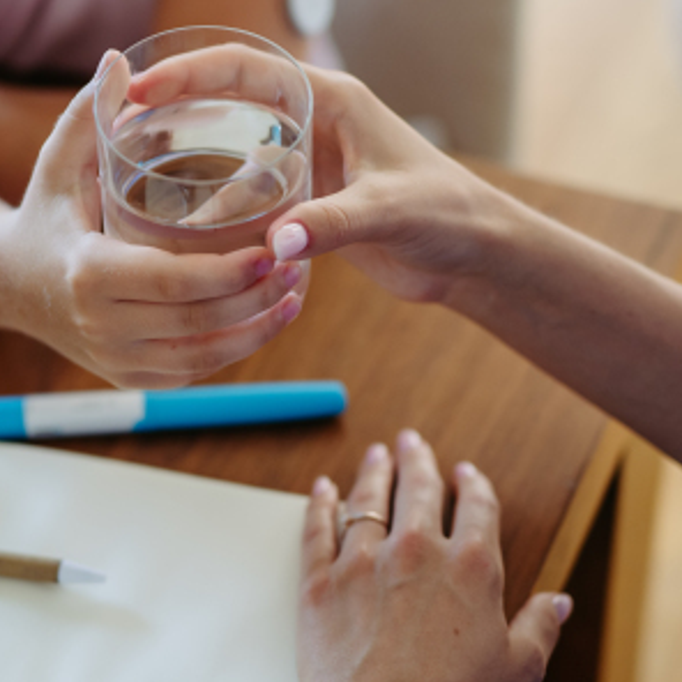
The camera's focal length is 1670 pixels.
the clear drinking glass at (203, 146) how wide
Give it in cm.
About 9.3 cm
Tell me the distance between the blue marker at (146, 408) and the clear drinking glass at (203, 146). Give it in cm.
About 13.6 cm
